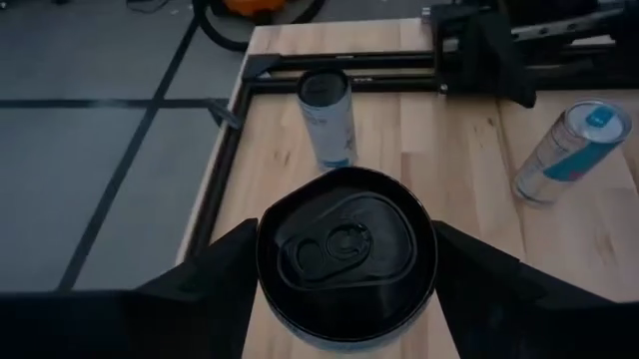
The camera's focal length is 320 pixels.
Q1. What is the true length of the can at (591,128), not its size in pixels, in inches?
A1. 5.2 inches.

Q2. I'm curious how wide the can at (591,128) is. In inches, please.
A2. 2.2 inches.

